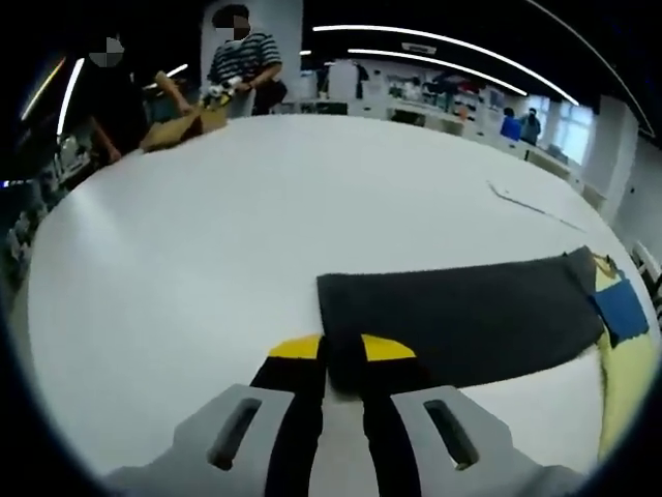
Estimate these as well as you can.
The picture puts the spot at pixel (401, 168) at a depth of 0.377 meters.
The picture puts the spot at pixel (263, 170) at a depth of 0.357 meters.
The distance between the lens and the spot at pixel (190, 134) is 0.644 meters.
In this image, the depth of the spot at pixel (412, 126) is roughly 0.809 meters.
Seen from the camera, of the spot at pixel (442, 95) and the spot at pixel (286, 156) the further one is the spot at pixel (442, 95).
